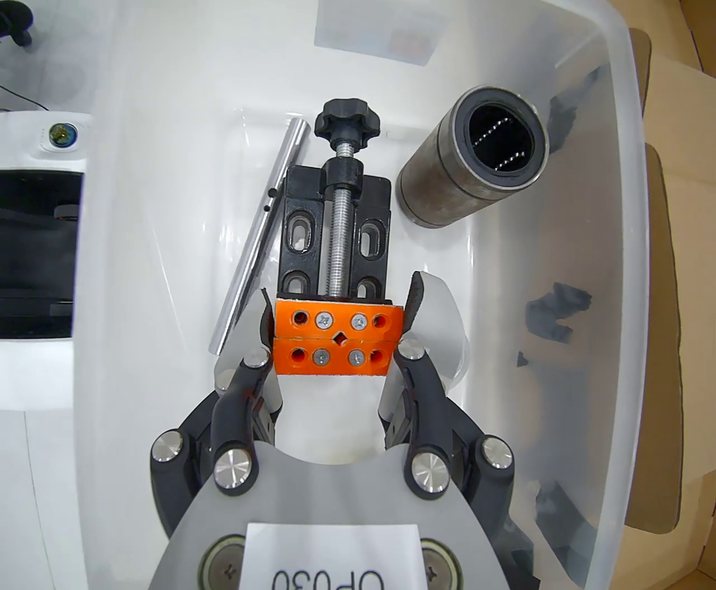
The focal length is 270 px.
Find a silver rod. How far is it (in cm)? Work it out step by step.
Pixel: (259, 233)
Opposite edges: (217, 354), (302, 119)
Apparent size = √((302 − 217)² + (354 − 119)²) = 250 px
Physical size ≈ 16.0 cm
Depth = focal length × physical size ÷ apparent size = 270 × 16.0 ÷ 250 = 17.3 cm
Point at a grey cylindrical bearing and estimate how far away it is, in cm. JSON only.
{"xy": [471, 159], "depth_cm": 11.6}
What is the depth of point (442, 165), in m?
0.12
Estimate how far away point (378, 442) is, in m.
0.18
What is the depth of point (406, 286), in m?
0.18
